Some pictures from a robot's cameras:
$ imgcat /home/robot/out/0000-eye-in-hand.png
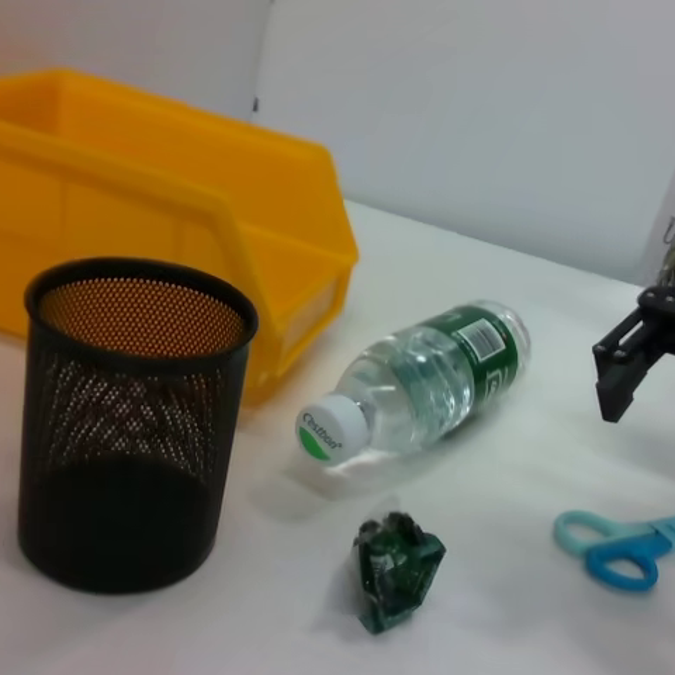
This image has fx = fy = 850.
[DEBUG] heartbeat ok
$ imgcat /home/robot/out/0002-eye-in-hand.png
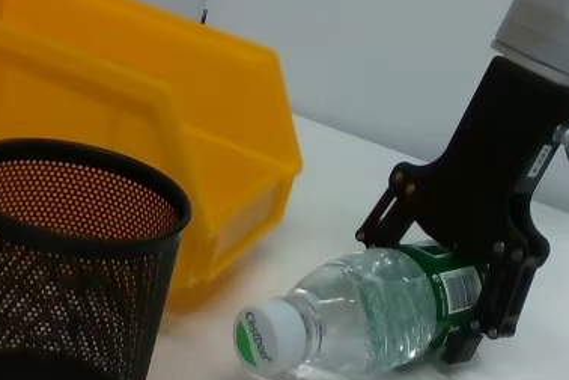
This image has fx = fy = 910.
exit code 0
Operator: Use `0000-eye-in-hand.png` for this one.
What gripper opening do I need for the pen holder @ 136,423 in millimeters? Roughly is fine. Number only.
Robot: 75
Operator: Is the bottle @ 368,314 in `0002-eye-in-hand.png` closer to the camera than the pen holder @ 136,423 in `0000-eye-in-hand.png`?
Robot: no
